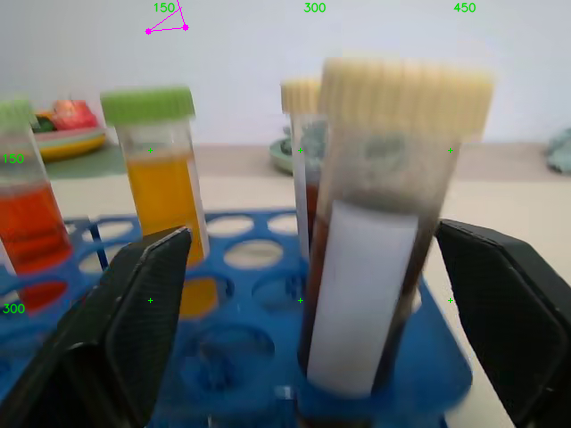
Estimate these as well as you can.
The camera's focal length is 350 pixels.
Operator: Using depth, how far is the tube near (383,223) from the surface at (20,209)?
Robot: 15.9 cm
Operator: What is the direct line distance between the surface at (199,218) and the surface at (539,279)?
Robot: 12.4 cm
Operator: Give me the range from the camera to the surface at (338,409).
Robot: 8.8 cm
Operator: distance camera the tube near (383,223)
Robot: 7.9 cm
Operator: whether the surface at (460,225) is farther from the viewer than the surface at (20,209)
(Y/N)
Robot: N
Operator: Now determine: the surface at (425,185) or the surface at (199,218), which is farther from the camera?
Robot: the surface at (199,218)
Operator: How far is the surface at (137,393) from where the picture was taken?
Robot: 6.4 cm
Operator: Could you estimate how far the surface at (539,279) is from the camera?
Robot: 6.3 cm
